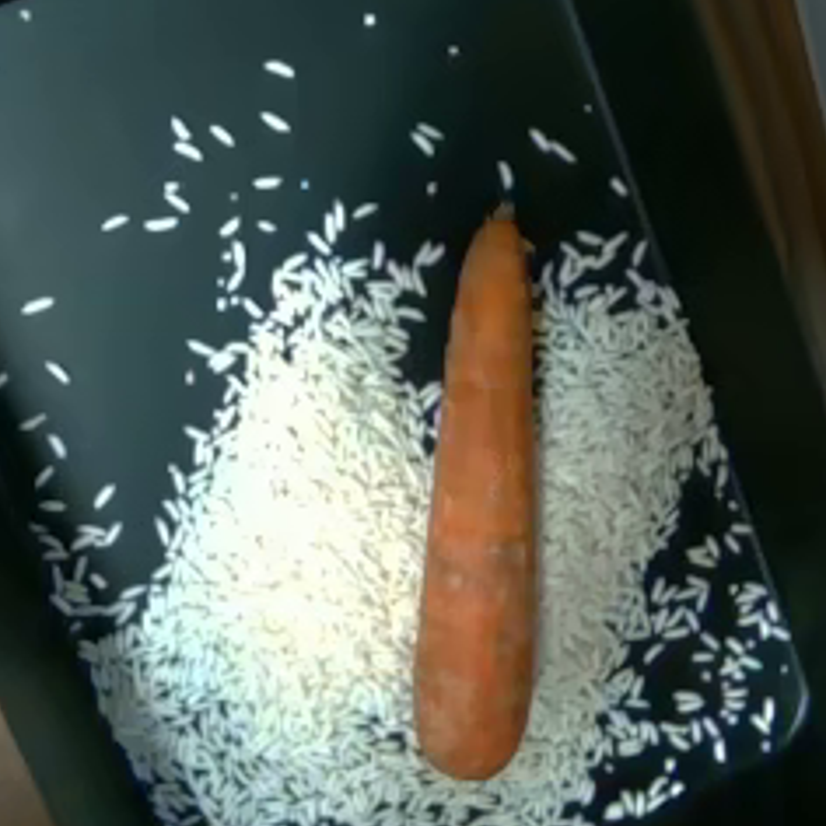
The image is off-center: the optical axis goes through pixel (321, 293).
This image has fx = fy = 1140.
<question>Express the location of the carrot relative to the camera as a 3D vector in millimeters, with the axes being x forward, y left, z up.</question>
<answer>(255, -35, -59)</answer>
